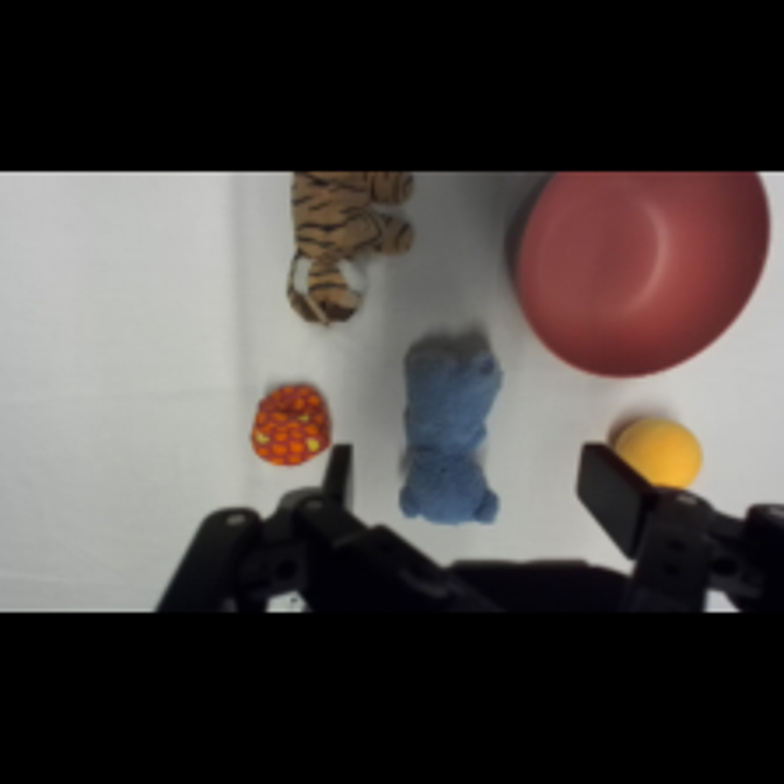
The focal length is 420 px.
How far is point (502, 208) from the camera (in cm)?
34.5
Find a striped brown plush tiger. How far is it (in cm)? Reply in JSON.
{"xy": [337, 222], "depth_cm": 29.2}
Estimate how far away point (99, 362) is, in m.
0.39
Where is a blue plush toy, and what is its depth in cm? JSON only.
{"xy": [453, 393], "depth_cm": 33.6}
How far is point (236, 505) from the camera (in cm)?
43.3
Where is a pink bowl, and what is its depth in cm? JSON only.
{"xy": [621, 274], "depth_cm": 35.3}
